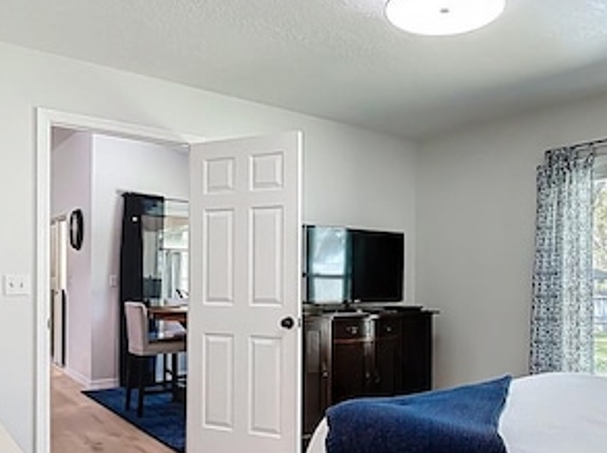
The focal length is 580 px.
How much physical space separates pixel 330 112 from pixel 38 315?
93.2 inches

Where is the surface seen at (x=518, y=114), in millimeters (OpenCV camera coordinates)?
(1599, -812, 4191)

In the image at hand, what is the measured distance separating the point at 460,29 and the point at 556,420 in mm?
1529

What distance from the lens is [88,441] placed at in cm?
425

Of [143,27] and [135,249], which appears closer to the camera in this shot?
[143,27]

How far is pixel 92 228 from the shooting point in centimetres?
633

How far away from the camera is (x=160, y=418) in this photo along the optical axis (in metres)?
4.89

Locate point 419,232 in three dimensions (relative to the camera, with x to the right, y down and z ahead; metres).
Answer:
(1.04, 0.07, 5.05)

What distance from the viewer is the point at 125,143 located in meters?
6.45

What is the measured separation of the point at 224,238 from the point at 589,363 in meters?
2.46

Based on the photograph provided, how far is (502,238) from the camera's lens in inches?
168

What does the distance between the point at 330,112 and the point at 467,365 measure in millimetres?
2228

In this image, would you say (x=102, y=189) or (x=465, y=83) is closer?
(x=465, y=83)

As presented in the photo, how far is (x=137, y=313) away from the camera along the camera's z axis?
5364 mm

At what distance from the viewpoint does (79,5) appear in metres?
2.88

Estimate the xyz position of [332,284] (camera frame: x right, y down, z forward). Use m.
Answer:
(0.24, 0.45, 4.36)

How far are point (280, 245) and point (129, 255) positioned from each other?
3.38 m

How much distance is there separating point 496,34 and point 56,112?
2.40 meters

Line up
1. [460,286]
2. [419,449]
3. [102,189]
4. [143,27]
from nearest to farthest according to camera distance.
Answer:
[419,449], [143,27], [460,286], [102,189]

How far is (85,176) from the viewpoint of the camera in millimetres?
6496

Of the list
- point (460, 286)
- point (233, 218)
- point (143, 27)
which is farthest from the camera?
point (460, 286)

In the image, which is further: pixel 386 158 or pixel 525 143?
pixel 386 158

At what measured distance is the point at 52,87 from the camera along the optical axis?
11.6 feet
